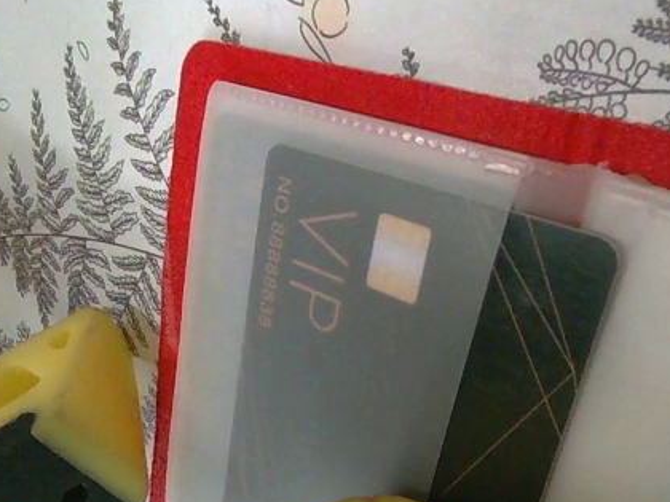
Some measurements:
closer to camera: the spot at (149, 295) or the spot at (506, 440)?

The spot at (506, 440) sits closer.

distance from camera to the spot at (96, 297)? No need to be exact.

Close to 15cm.

closer one? the spot at (283, 86) / the spot at (99, 265)

The spot at (283, 86) is the nearer one.

6.5cm: is the spot at (27, 458) farther than that from the camera? Answer yes or no.

yes

So how far is the spot at (283, 86) from the spot at (149, 295)? No need to be exact.

Estimated: 6cm.

Compute the depth of the spot at (447, 485) in camera coordinates. No need to be exact.

It's roughly 9cm from the lens.

